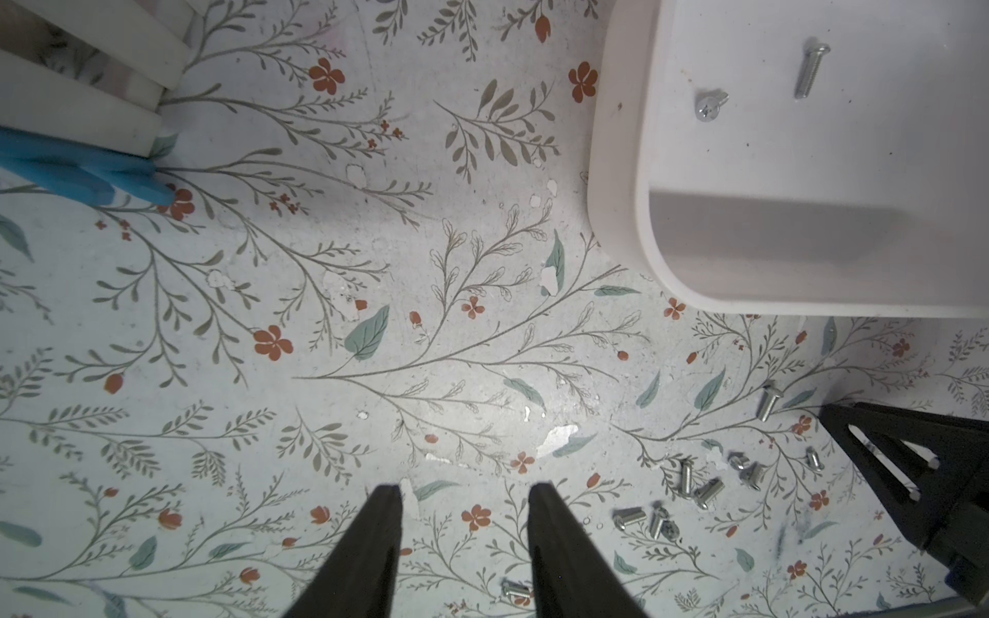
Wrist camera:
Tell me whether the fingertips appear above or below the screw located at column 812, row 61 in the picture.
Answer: In the picture, the fingertips are below the screw located at column 812, row 61.
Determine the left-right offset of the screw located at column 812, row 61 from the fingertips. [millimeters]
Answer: Looks like 181mm to the right.
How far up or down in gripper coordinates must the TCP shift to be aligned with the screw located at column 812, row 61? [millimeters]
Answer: It's 115mm up.
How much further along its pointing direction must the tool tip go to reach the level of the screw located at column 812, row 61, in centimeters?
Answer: 15.9cm or so.
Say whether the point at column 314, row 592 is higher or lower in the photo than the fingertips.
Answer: The point at column 314, row 592 is lower in the photo.
